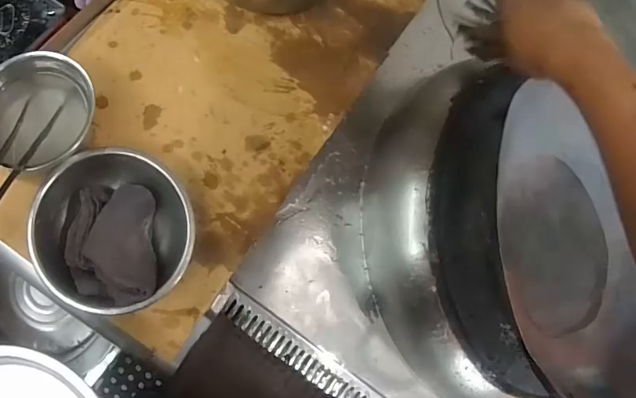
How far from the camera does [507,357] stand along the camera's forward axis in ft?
1.82

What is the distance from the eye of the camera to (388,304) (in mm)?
604

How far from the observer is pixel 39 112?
0.44m

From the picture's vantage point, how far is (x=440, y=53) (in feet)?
2.50

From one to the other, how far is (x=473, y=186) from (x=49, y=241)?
0.46 metres

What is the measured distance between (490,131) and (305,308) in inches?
12.62

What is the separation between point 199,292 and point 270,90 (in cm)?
25.2

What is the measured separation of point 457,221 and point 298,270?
201 mm

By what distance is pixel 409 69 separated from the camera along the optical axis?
0.73m

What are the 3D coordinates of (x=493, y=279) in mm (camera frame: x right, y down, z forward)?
(211, 89, 549)

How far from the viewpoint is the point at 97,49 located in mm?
498

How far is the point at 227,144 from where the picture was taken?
1.728 feet

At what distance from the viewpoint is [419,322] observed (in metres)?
0.57

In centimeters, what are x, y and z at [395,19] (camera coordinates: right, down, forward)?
(11.4, -25.8, 65.6)

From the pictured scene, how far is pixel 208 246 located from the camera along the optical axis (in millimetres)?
489

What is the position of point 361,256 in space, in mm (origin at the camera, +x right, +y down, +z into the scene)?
(55, 73, 619)
